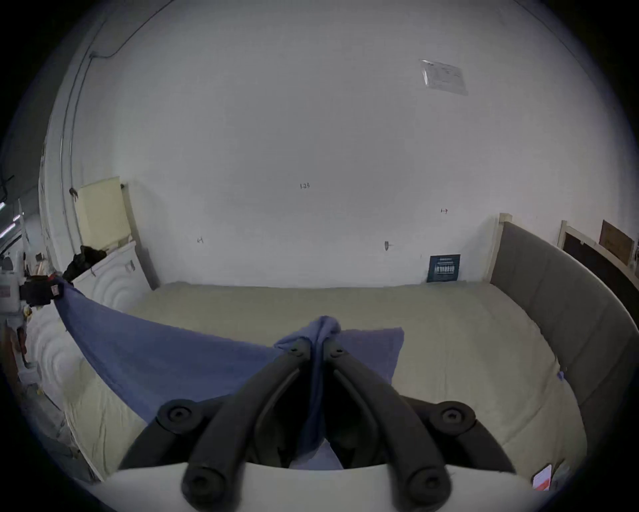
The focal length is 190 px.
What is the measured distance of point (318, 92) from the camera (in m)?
0.577

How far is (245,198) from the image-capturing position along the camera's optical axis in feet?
2.631

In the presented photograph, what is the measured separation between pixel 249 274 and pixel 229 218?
0.310 metres

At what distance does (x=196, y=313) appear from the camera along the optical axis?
29.43 inches

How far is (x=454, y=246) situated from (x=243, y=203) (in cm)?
101.9

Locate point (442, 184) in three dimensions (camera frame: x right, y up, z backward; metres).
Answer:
(0.524, 0.308, -0.661)

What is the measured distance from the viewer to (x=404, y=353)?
48.2 centimetres

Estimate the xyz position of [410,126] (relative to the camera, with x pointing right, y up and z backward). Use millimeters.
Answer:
(367, 523, -586)

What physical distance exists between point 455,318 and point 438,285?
0.857ft

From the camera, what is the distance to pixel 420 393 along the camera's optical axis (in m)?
0.350

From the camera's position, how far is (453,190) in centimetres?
66.0

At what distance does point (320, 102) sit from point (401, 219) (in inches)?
23.48

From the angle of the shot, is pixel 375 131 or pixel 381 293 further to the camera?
pixel 381 293

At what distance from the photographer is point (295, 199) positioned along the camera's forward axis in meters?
0.779

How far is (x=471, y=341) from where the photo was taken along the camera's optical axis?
0.441m

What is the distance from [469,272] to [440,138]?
26.33 inches

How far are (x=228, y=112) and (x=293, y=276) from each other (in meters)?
0.863

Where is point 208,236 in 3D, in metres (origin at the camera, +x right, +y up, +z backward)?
(-0.603, 0.109, -0.915)

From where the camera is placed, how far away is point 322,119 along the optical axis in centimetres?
62.6

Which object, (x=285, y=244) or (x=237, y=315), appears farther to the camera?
(x=285, y=244)

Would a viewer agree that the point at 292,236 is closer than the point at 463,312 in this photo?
No
